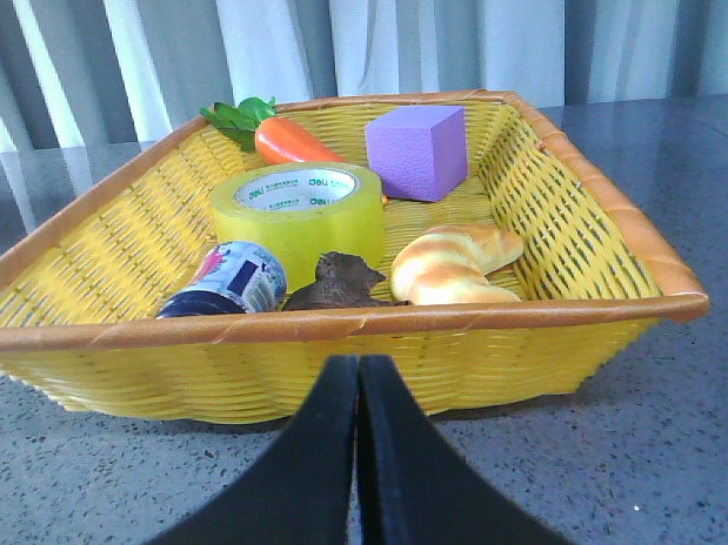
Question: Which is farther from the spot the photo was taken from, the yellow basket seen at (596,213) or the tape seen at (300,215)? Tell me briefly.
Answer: The tape.

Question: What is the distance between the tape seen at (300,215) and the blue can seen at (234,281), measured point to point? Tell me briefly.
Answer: 7 cm or so.

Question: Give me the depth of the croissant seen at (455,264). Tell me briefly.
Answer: Estimated at 29 cm.

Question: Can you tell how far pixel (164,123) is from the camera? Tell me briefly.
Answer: Maybe 74 cm.

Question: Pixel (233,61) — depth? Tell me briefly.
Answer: Depth: 71 cm.

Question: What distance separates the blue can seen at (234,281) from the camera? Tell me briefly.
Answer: Roughly 28 cm from the viewpoint.

